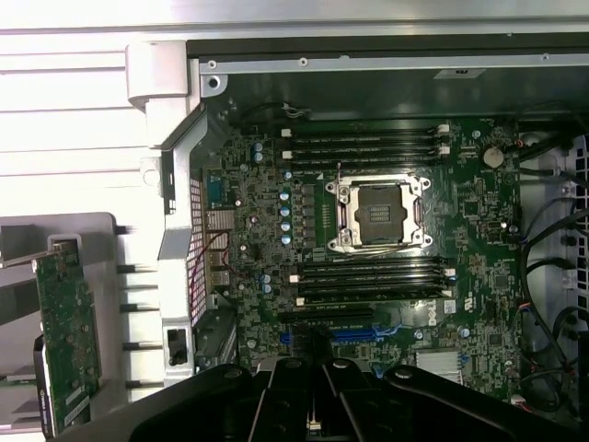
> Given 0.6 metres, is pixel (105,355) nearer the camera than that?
yes
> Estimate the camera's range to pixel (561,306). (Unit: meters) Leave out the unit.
0.373
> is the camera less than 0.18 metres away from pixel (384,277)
no
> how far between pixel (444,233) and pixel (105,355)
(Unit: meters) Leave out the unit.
0.357
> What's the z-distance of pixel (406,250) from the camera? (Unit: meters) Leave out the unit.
0.352
